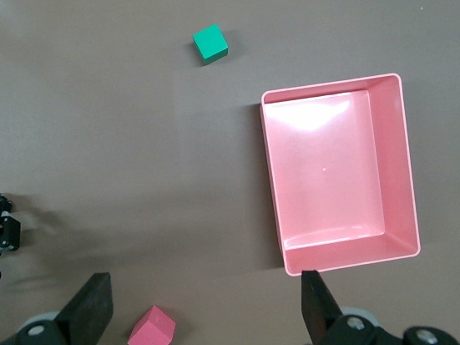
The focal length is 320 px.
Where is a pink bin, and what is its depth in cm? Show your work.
Pixel: (401, 164)
Edge pixels: (328, 83), (354, 266)
Span in the image = √((354 - 328)² + (266 - 83)²) = 185 px
Physical span ≈ 32.8 cm
Depth = focal length × physical span / span in the image = 320 × 32.8 / 185 = 56.7 cm
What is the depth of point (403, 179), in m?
0.586
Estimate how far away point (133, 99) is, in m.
0.633
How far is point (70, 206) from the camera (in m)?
0.643
